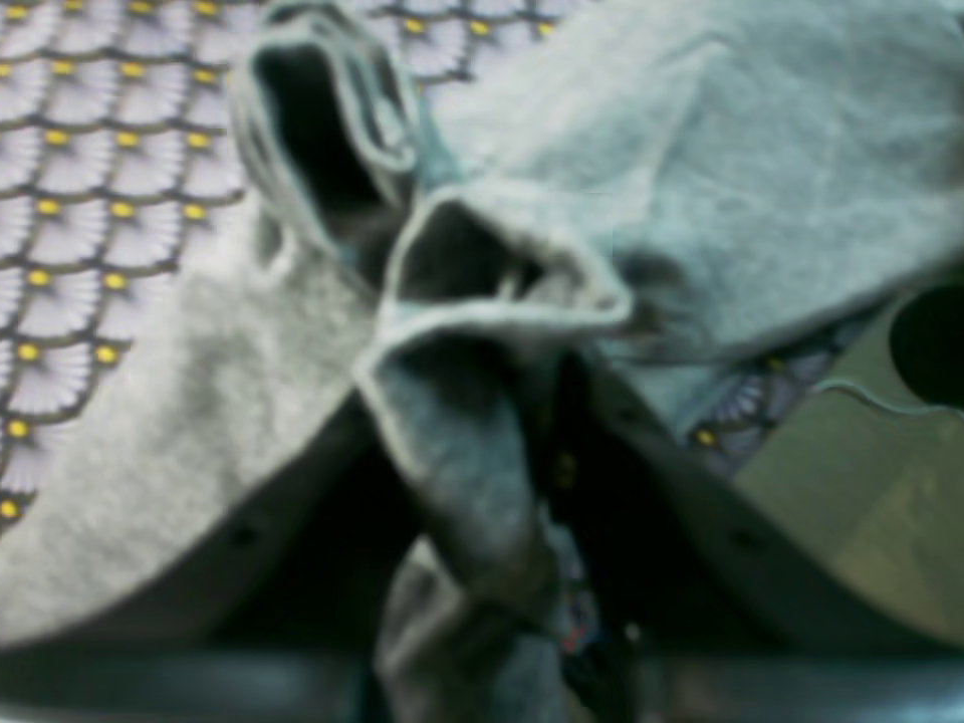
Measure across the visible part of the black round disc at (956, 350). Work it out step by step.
Real size ≈ 21.0 cm
Edges: (956, 286), (956, 407)
Size in the image = 407 - 286 = 121 px
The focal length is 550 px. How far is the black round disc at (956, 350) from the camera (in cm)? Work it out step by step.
Distance from the camera = focal length × real size / size in the image = 550 × 21.0 / 121 = 95.5 cm
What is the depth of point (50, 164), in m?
0.208
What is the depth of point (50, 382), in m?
0.196
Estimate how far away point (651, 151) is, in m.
0.182
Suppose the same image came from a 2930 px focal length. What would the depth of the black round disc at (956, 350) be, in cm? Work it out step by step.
Distance from the camera = focal length × real size / size in the image = 2930 × 21.0 / 121 = 508.5 cm
